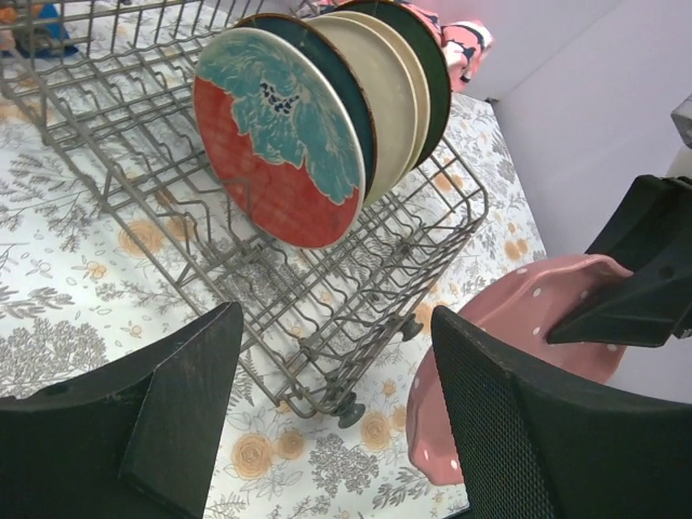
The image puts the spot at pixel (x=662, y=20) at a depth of 70.8 centimeters.
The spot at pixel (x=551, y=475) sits 6.5 centimeters from the camera.
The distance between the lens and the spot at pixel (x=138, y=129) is 46.3 centimeters.
